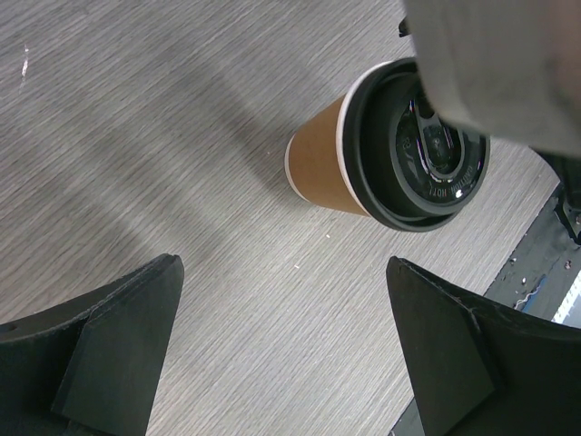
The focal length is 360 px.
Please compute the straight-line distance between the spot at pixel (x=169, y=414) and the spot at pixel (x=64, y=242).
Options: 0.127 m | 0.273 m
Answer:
0.127 m
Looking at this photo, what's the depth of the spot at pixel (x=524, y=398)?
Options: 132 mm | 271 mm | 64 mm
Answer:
64 mm
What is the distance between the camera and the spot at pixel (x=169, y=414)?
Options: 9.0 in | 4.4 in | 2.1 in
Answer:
9.0 in
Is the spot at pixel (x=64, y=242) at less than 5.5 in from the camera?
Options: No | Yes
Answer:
No
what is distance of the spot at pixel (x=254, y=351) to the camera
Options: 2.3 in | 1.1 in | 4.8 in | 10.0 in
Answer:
10.0 in
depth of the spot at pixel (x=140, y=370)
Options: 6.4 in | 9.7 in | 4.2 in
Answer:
4.2 in
